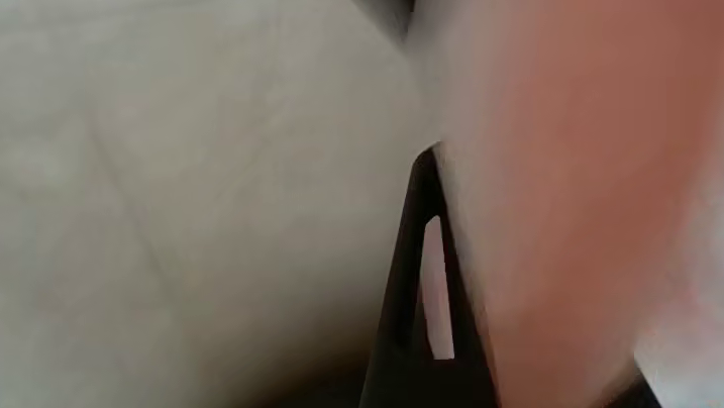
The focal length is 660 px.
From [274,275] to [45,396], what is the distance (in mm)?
211

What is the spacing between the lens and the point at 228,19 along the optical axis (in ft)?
1.233

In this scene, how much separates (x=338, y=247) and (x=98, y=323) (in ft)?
0.605

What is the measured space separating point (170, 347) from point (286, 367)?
0.093 meters

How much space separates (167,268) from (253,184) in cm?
9.3

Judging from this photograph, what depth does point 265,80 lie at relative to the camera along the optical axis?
1.311 ft

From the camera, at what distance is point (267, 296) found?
49.9 cm

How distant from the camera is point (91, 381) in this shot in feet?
1.729

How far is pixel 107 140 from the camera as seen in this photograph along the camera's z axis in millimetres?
411

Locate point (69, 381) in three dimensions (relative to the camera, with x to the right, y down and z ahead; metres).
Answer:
(-0.225, 0.137, 0.523)

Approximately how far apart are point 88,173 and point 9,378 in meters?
0.200

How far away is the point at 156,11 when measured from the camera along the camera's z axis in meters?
0.369

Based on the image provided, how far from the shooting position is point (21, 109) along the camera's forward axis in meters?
0.393

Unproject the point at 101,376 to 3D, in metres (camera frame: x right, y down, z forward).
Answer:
(-0.201, 0.133, 0.525)

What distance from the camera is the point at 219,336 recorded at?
0.517m

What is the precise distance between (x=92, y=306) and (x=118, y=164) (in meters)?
0.124

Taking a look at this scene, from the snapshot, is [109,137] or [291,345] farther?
[291,345]

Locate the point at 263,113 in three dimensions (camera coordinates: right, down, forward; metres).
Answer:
(-0.061, -0.057, 0.413)

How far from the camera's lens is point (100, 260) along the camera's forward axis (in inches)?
18.19

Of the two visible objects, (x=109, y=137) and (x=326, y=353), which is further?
(x=326, y=353)
